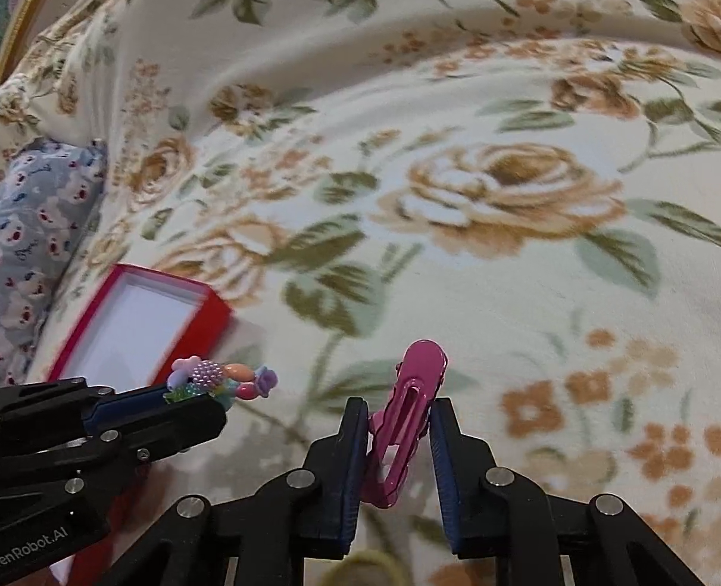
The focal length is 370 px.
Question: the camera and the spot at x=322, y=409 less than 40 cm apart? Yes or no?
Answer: Yes

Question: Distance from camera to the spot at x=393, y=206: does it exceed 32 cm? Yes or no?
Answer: No

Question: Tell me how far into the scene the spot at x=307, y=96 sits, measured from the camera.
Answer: 43.9 cm

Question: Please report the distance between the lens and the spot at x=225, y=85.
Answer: 44.0 cm

